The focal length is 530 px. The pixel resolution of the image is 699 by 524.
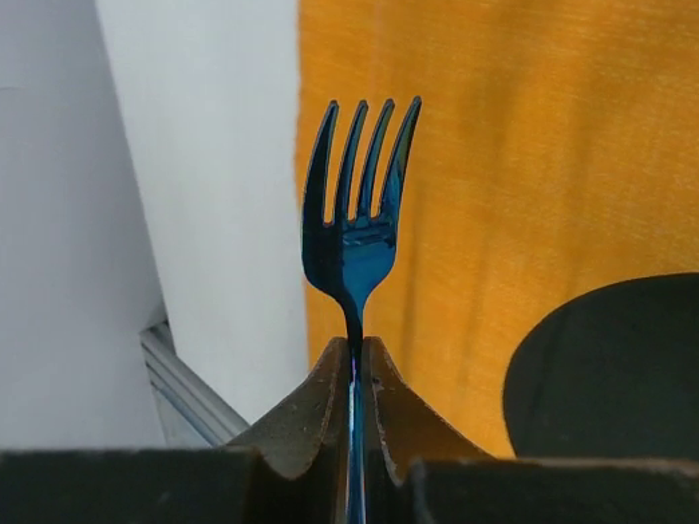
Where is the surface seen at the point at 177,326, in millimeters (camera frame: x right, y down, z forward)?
(-151, 57, 467)

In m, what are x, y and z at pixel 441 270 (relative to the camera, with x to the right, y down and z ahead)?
(0.035, 0.003, 0.201)

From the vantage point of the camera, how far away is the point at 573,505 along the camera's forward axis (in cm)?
3.1

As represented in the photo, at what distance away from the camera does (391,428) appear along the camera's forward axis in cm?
8.1

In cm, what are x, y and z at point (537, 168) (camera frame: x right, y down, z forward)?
(5.6, -2.8, 15.4)

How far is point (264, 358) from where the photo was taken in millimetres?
358

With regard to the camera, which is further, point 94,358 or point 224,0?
point 94,358

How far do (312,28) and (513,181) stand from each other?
0.098m

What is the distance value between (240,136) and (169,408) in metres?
0.416

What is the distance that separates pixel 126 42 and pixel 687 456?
349 millimetres

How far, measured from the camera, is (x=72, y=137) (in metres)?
0.426

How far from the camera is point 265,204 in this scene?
277 mm

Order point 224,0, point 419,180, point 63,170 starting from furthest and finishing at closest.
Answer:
point 63,170 > point 224,0 > point 419,180

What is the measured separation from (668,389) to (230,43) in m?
0.224

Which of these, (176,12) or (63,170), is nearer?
(176,12)

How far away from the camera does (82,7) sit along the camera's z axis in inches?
15.10

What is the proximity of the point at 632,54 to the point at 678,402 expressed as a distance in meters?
0.101

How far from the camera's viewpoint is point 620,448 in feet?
0.569

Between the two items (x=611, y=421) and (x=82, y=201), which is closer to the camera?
(x=611, y=421)

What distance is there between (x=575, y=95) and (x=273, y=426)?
0.115m

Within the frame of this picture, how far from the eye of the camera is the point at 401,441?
7.5 cm

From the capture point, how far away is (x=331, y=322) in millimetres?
274

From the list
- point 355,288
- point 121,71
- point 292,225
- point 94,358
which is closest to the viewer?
point 355,288
